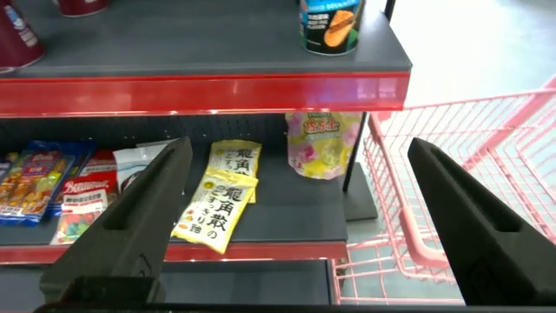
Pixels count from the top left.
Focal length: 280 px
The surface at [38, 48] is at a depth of 11.9 in.
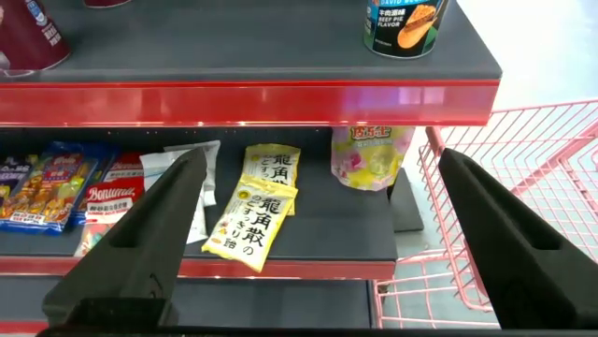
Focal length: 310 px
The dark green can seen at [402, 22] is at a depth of 9.6 in.
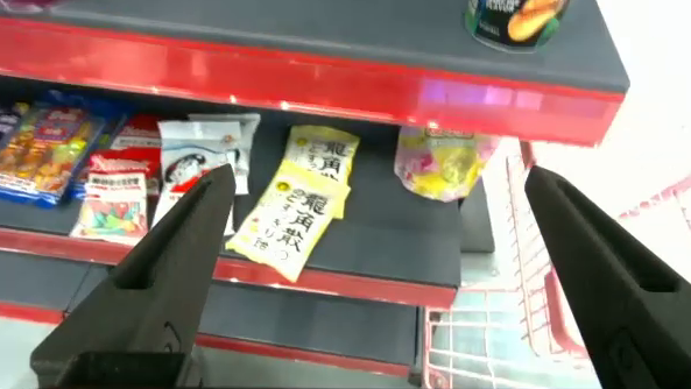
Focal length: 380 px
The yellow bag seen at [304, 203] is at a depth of 25.8 in.
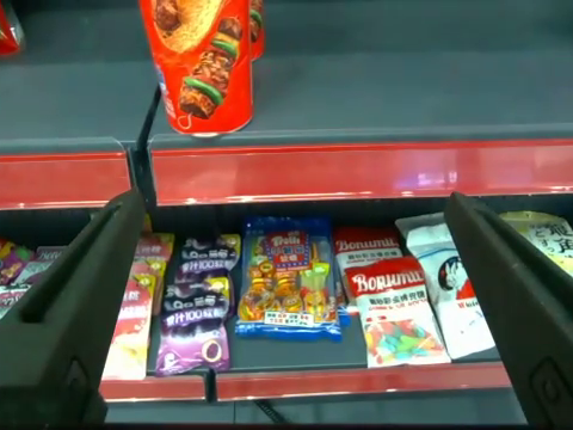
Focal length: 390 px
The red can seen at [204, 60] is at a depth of 9.4 in.
